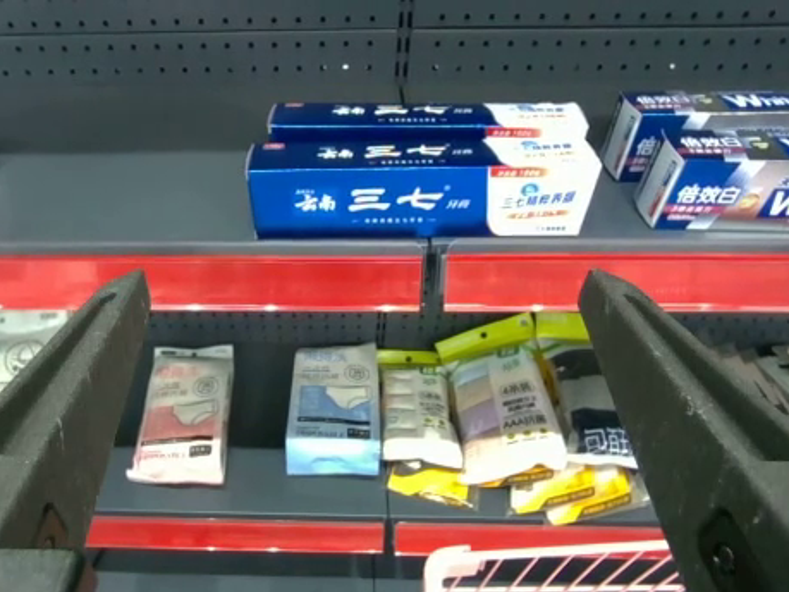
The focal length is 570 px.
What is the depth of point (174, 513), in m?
0.71
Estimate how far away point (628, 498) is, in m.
0.66
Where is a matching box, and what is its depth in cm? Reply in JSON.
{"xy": [729, 179], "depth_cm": 37.5}
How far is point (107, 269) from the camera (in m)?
0.39
